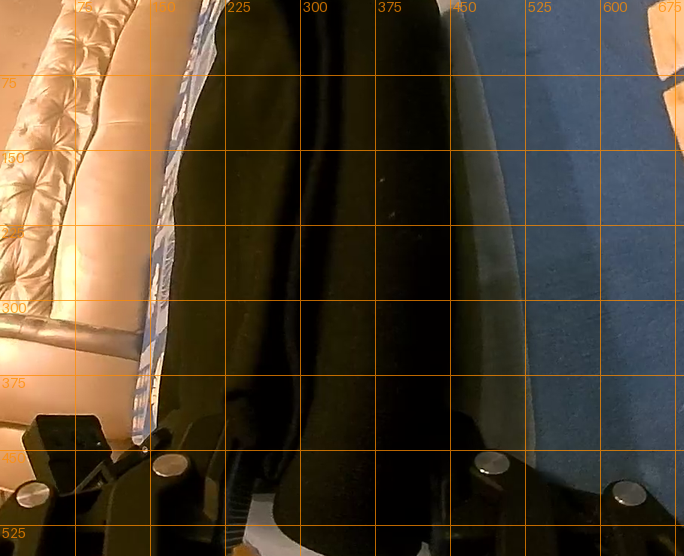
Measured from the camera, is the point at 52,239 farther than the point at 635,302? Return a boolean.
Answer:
true
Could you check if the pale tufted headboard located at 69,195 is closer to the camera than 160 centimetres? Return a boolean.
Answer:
true
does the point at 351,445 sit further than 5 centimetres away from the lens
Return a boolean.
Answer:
true
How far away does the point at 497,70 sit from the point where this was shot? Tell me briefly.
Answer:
It's roughly 11.5 centimetres from the lens.
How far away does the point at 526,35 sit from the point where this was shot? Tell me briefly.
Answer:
10.5 centimetres, roughly.
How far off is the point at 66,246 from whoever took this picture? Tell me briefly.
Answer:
108.8 centimetres from the camera.
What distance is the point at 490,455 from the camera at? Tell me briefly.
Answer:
8.2 centimetres from the camera.
